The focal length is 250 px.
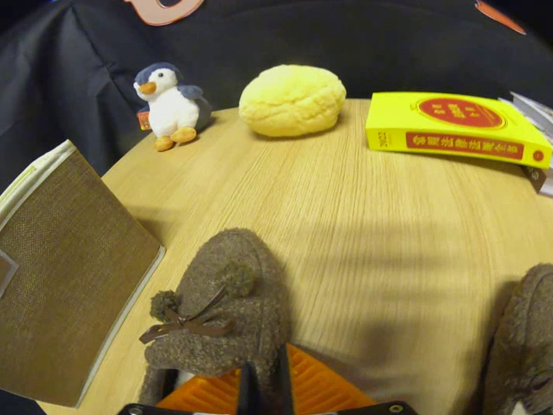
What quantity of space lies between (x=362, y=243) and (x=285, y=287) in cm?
8.5

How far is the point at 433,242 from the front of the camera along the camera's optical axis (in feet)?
0.67

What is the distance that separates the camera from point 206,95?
2.336 ft

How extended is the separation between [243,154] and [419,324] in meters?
0.35

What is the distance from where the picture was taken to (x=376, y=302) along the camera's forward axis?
0.18m

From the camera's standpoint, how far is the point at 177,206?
339 mm

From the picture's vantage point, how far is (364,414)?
0.173ft

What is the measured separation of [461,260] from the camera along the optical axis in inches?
7.13

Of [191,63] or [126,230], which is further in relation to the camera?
[191,63]

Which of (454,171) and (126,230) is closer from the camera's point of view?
(126,230)

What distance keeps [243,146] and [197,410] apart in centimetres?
41.4

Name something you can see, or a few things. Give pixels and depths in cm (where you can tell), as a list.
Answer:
- pale wooden table [384, 227]: 23.0 cm
- brown woven fabric storage box [50, 274]: 14.2 cm
- matching brown slipper [533, 344]

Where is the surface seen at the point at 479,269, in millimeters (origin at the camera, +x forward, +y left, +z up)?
(168, -184, -54)

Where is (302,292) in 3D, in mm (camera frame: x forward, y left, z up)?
(199, -22, -80)

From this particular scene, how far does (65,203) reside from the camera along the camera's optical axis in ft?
0.52

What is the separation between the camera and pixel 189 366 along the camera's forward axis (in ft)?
0.32

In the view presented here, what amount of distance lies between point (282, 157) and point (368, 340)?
288 mm

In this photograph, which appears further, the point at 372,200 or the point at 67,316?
the point at 372,200
